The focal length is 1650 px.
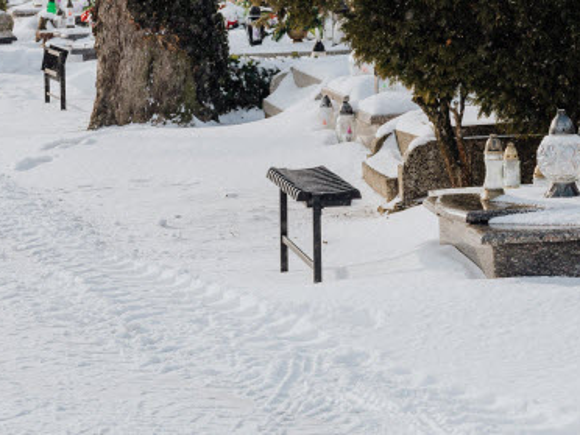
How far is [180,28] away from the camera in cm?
1676

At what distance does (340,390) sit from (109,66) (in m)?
10.5

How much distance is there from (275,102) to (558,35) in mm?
7344

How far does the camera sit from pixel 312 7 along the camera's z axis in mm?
12160

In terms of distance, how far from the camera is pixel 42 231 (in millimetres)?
11067

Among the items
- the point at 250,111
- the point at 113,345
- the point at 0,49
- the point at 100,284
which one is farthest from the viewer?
the point at 0,49

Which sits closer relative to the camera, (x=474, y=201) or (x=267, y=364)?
(x=267, y=364)

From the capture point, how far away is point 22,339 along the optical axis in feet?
26.4

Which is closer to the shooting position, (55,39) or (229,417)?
(229,417)

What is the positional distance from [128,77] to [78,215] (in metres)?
5.33

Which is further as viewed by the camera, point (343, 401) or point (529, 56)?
point (529, 56)

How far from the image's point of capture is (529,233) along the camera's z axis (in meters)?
8.71

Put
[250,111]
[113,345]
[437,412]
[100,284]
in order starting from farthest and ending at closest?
[250,111], [100,284], [113,345], [437,412]

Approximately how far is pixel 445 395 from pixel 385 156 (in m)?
6.37

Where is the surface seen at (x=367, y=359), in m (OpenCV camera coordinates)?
(0.34, 0.63, 7.33)

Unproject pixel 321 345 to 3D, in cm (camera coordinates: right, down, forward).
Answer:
(15, 59, 760)

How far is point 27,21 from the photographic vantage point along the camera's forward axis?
29.8 metres

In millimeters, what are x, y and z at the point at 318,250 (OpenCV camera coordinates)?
(161, 183, 9234)

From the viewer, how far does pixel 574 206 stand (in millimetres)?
9090

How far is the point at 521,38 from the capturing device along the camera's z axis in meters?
10.7

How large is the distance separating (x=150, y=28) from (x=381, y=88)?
2654 millimetres

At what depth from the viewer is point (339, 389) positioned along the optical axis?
6904mm

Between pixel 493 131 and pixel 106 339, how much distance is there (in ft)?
15.5
